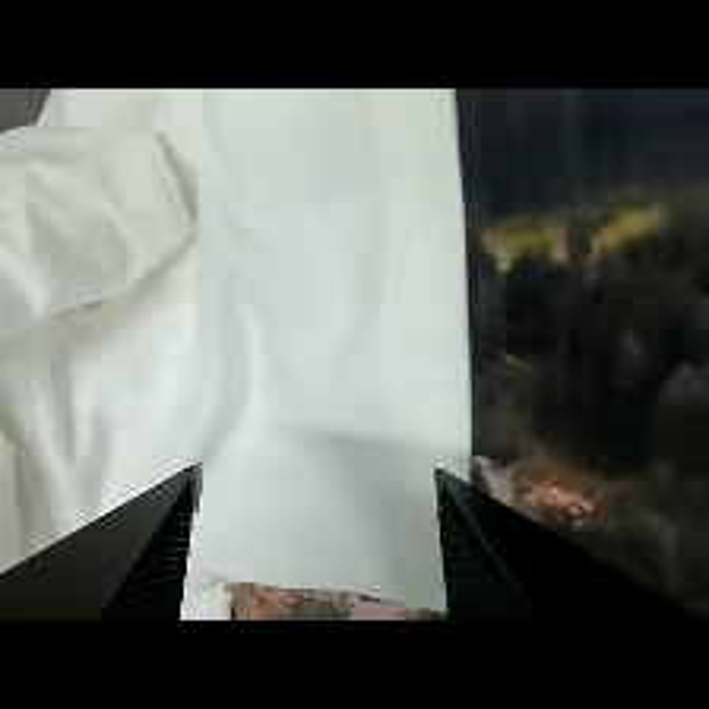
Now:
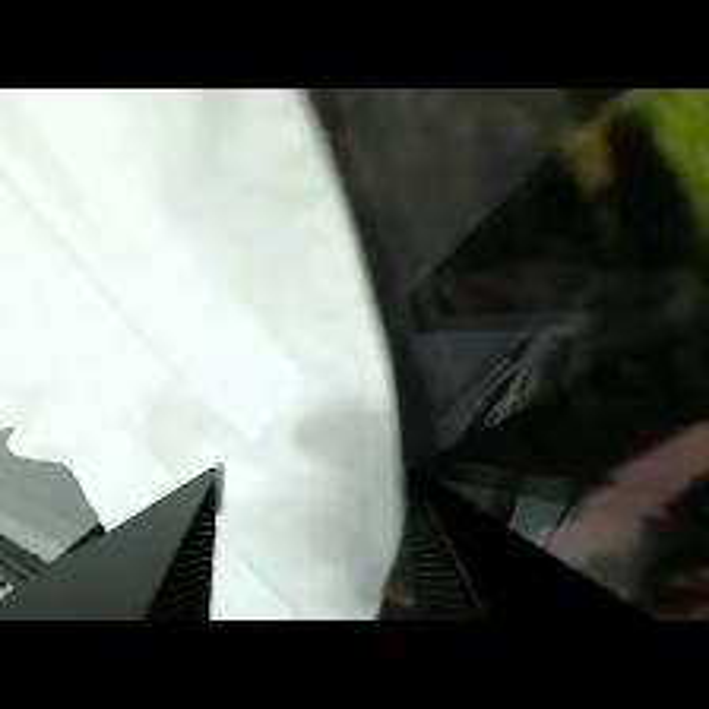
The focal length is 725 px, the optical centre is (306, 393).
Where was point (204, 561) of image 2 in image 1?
on the gripper
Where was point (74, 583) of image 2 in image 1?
on the gripper
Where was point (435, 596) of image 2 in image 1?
on the gripper
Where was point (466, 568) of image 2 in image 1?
on the gripper
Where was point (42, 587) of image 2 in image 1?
on the gripper
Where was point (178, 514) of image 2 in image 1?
on the gripper
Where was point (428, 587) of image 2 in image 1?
on the gripper
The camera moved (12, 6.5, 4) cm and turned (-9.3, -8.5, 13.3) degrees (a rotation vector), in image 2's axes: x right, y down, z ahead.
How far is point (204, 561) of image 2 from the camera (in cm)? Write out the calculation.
Same point in image 1: it moves with the camera, so can't triangulate
Estimated depth ≈ 14.8 cm
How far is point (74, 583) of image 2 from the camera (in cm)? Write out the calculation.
Same point in image 1: it moves with the camera, so can't triangulate
Estimated depth ≈ 10.7 cm
